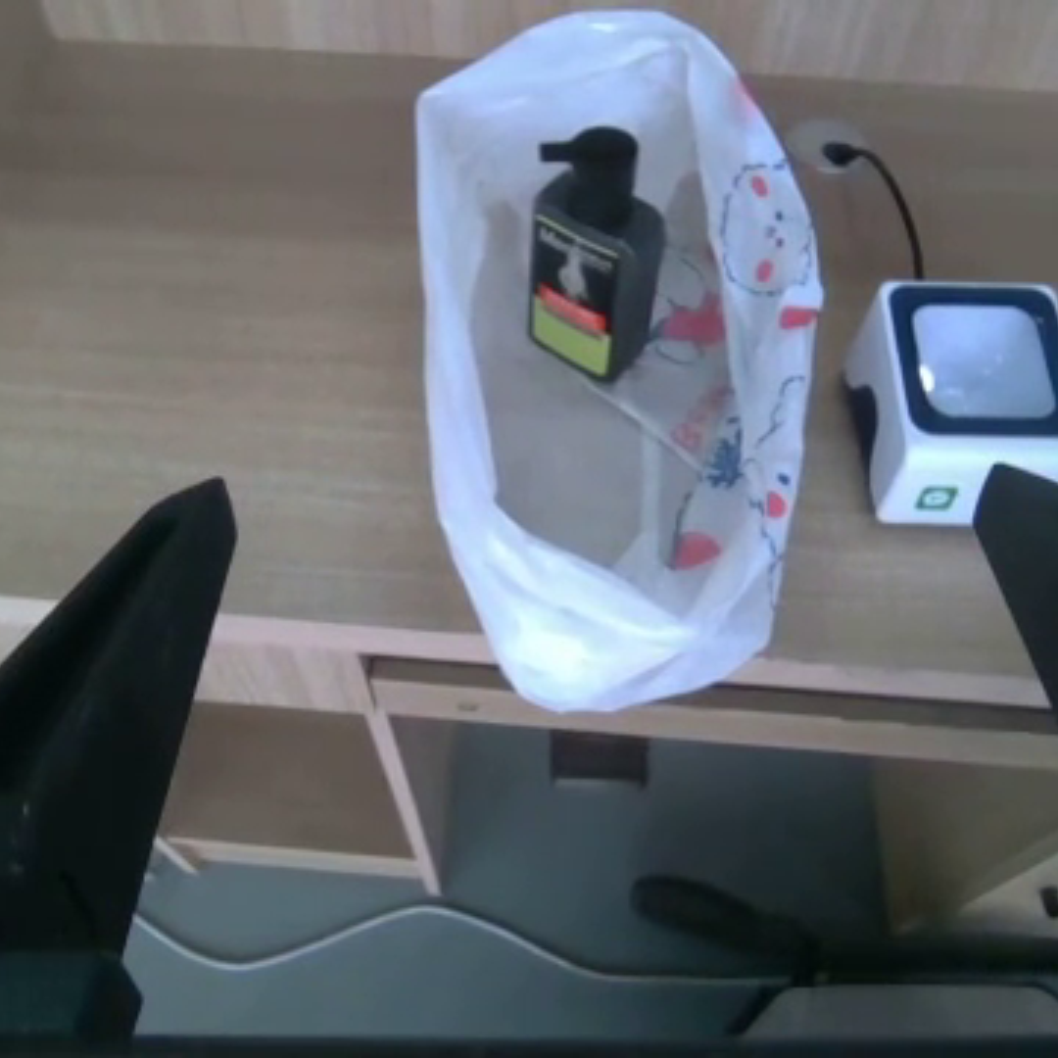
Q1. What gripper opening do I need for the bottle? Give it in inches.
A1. 2.4 in

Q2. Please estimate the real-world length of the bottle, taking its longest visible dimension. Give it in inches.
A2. 5.0 in

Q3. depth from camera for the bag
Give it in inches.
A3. 19.1 in

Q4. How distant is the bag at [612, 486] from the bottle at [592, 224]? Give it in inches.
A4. 4.9 in

